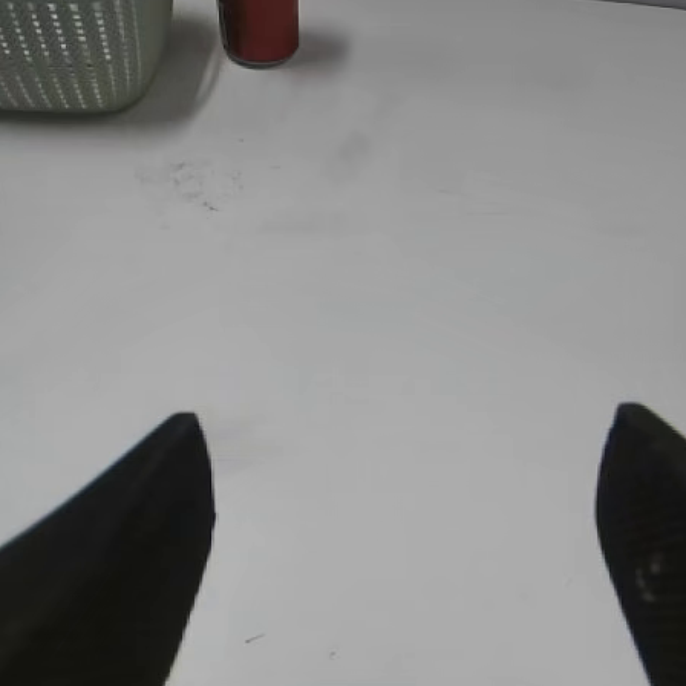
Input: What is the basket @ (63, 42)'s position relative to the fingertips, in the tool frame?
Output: 18.9 cm left / 3.6 cm up / 35.8 cm forward.
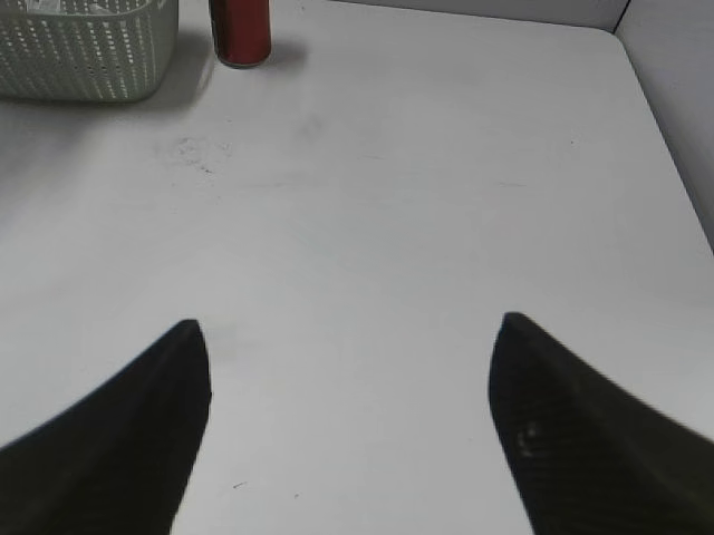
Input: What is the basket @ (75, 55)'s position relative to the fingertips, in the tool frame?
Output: 21.0 cm left / 3.2 cm up / 35.9 cm forward.
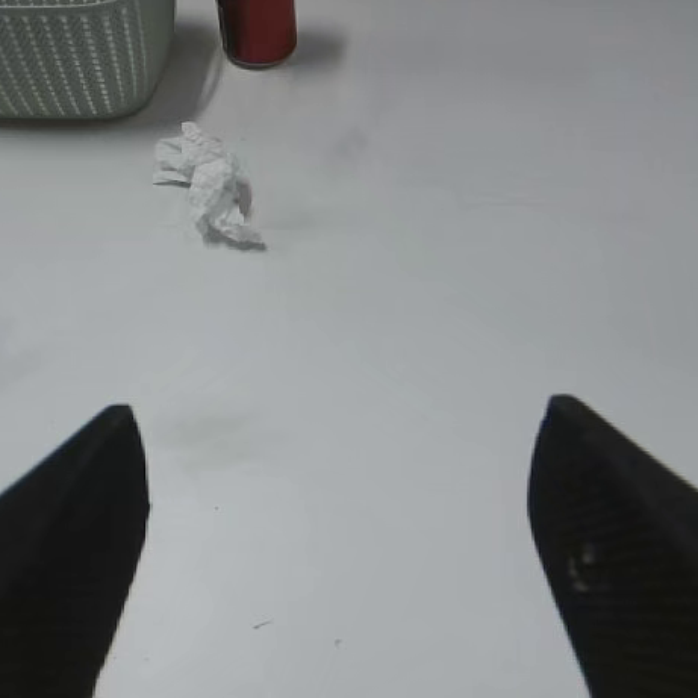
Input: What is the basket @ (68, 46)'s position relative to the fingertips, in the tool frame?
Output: 15.4 cm left / 3.1 cm up / 36.8 cm forward.
